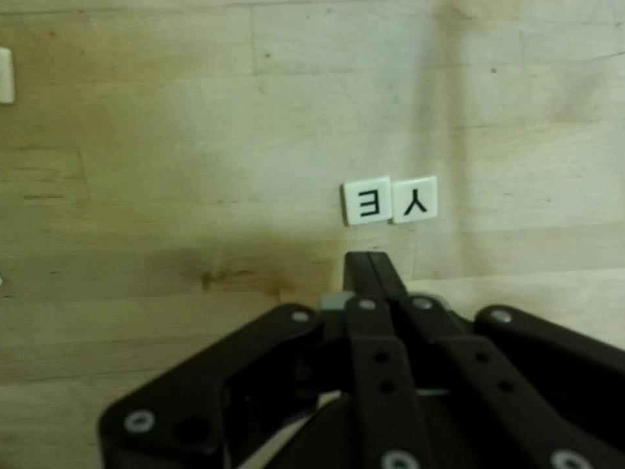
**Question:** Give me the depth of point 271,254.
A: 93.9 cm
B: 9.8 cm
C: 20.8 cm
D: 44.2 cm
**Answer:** C

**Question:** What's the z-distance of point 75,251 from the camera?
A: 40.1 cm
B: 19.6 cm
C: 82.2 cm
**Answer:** B

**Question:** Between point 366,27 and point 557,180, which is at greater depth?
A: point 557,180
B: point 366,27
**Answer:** A

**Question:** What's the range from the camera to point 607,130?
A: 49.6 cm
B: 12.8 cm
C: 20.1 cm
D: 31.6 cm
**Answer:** C

